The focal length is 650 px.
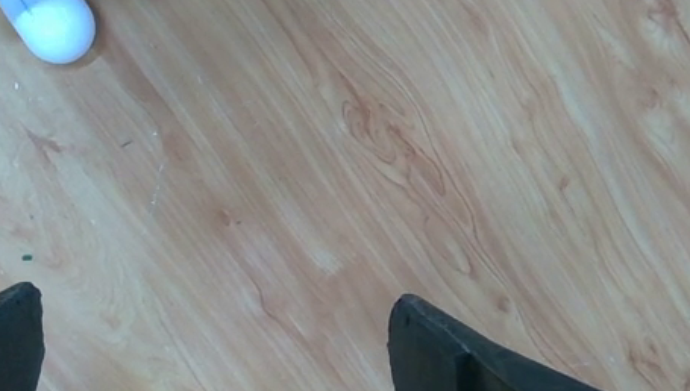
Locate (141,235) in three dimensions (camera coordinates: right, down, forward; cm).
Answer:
(-11.9, 2.4, 36.9)

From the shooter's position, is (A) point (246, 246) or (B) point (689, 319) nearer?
(A) point (246, 246)

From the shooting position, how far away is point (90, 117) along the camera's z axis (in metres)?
0.358

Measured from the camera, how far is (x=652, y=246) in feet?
1.472

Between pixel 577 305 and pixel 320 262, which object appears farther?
pixel 577 305

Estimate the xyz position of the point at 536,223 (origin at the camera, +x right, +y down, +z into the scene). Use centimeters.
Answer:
(11.6, 1.8, 42.8)

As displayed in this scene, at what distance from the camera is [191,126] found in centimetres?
37.3

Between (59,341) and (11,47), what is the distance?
0.172 meters

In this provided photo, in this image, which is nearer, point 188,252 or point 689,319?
point 188,252

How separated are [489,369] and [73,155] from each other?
1.044 ft

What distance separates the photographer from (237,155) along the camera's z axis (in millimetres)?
380

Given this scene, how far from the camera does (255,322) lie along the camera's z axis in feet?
1.272

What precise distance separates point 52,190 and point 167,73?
0.312 feet

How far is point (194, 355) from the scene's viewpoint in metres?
0.380

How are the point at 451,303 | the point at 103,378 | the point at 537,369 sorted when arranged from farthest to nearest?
the point at 451,303 → the point at 103,378 → the point at 537,369

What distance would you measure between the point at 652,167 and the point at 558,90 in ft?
0.264

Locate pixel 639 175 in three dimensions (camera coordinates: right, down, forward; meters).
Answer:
(0.182, -0.012, 0.444)

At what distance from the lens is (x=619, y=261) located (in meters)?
0.444

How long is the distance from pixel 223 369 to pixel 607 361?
0.248 meters

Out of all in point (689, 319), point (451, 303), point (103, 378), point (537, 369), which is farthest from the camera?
point (689, 319)

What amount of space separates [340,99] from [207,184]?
0.308 feet

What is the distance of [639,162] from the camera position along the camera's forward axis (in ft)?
1.454

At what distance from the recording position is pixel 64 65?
353 millimetres
